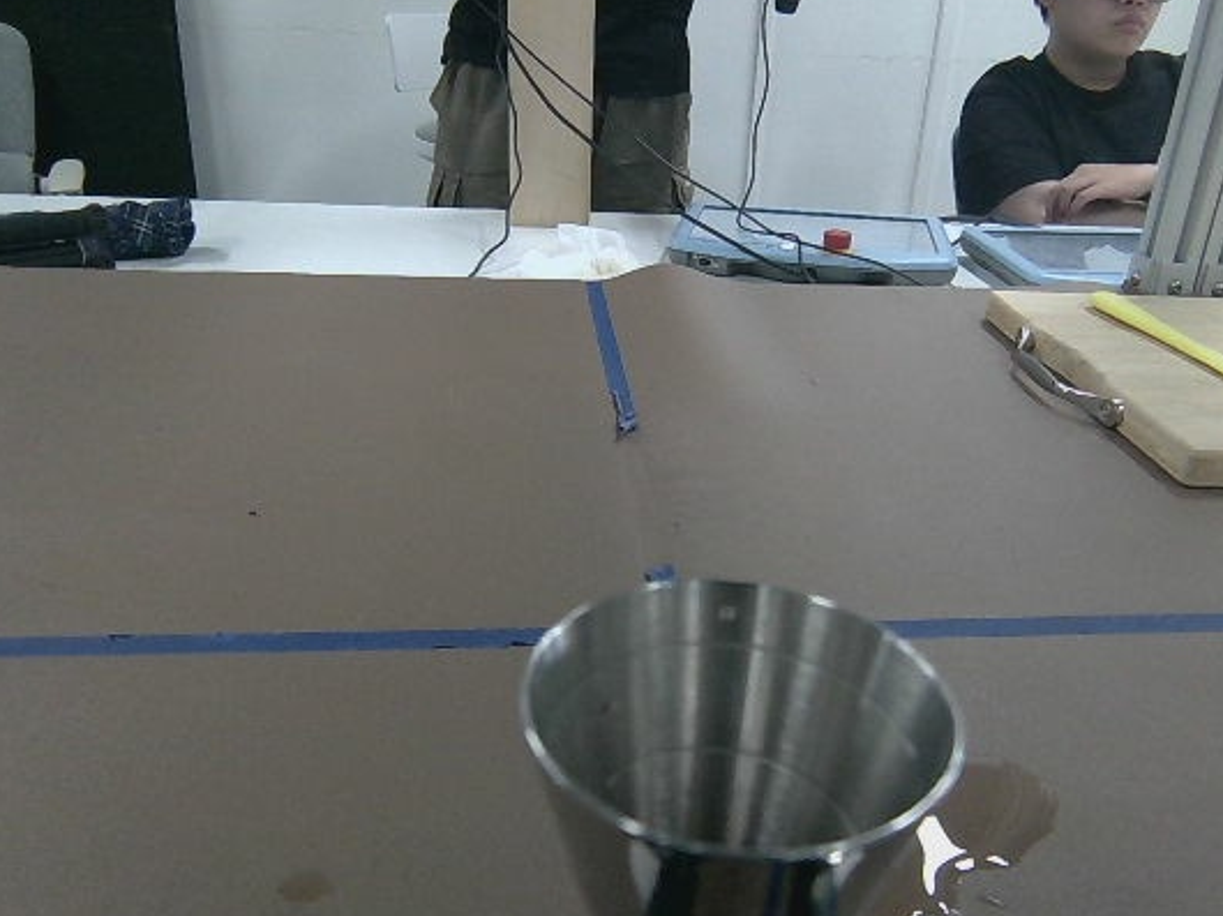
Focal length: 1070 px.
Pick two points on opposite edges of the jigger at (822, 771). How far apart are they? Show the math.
Real size: about 4.9 cm
Edges: (565, 857), (964, 724)
Size in the image = sqrt((964 - 565)^2 + (857 - 724)^2) = 421 px
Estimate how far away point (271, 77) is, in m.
2.260
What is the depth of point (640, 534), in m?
0.394
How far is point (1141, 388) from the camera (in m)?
0.506
